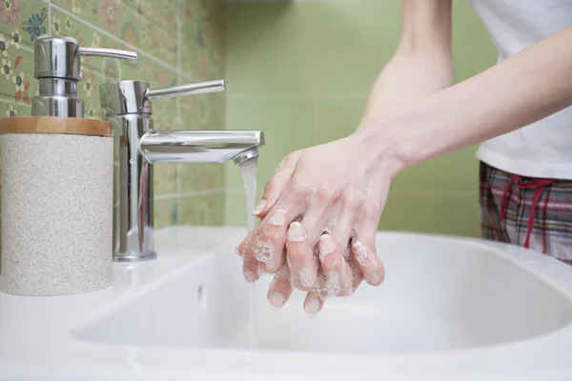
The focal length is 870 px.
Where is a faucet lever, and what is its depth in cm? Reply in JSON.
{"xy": [144, 95], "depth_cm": 73.7}
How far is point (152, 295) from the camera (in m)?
0.65
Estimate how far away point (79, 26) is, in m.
0.77
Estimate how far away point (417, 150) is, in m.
0.64
